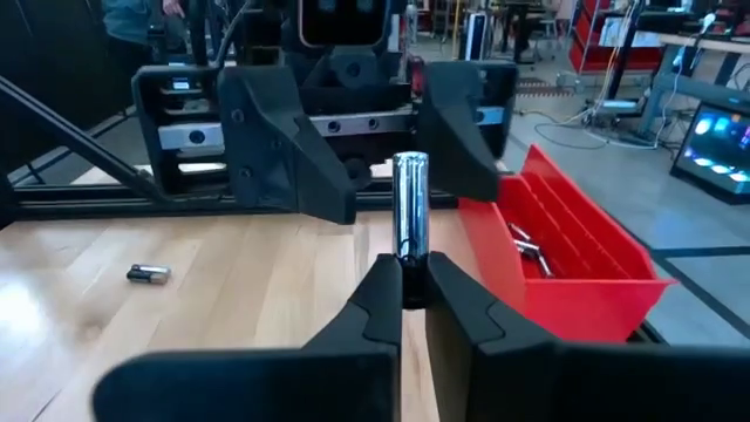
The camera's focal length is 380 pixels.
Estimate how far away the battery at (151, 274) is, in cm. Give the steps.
Real size ≈ 4.3 cm
Endpoints: (128, 272), (169, 276)
Apparent size = √((169 − 128)² + (276 − 272)²) = 41 px
Depth = focal length × real size / apparent size = 380 × 4.3 / 41 = 39.9 cm
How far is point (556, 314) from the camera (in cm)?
28.0
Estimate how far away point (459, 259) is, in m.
0.446
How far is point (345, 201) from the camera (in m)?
0.108
